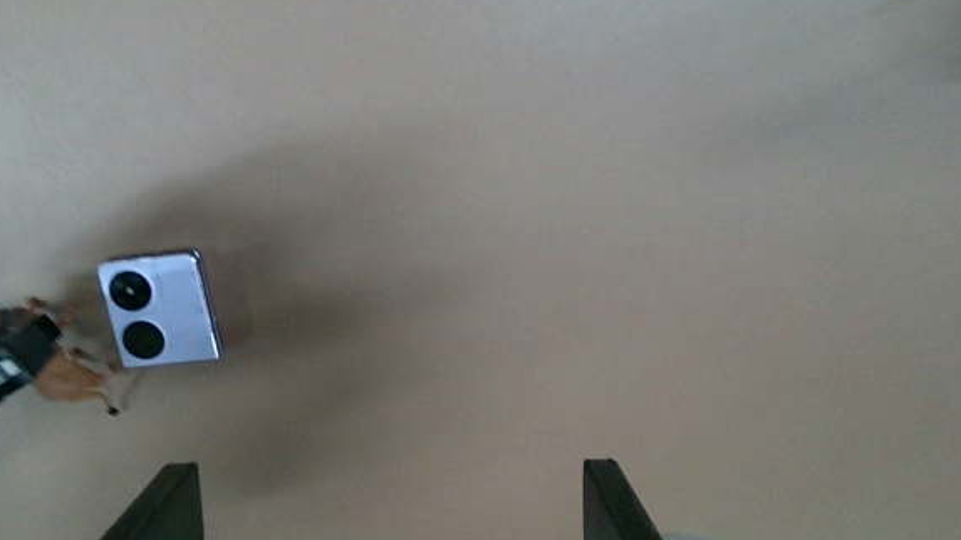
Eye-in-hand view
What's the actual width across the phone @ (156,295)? 7.2 cm, roughly.
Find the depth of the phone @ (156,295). About 46.1 cm.
